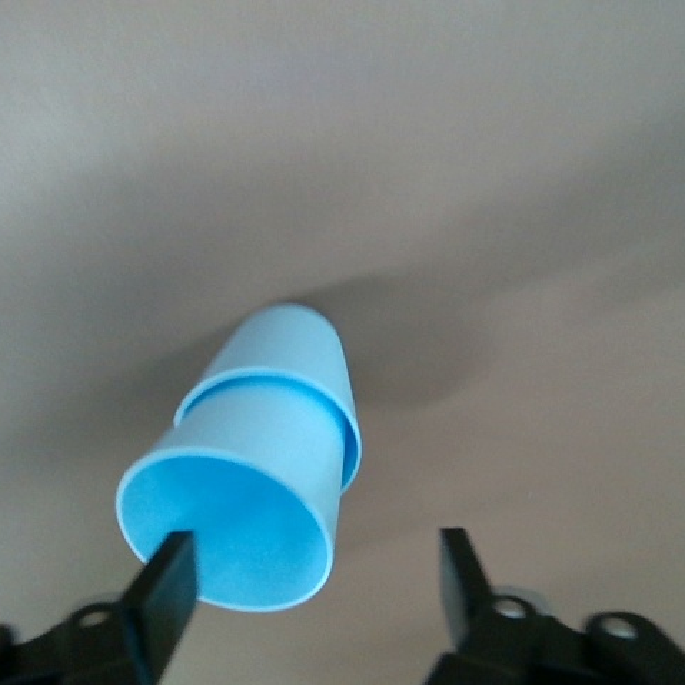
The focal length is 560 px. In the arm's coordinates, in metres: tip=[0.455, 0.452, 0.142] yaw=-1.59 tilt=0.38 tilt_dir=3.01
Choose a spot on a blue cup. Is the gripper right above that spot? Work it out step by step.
Blue cup: at (256, 461)
Going straight down, the gripper lands at: (325, 498)
Offset right in the picture ≈ -0.017 m
Offset up in the picture ≈ 0.029 m
Picture right, in the arm's axes = (cos(yaw), sin(yaw)) = (cos(-1.59), sin(-1.59)) = (-0.019, -1.000)
Picture up, in the arm's axes = (-sin(yaw), cos(yaw)) = (1.000, -0.019)
Move = offset right * picture right + offset up * picture up = -0.017 * (-0.019, -1.000) + 0.029 * (1.000, -0.019) = (0.029, 0.016) m
New position = tip + move = (0.455, 0.452) + (0.029, 0.016) = (0.484, 0.468) m
Length of the move = sqrt(0.029^2 + 0.016^2) = 0.033 m
Lined up (within 0.02 m)? 0.033 >= 0.02, so no
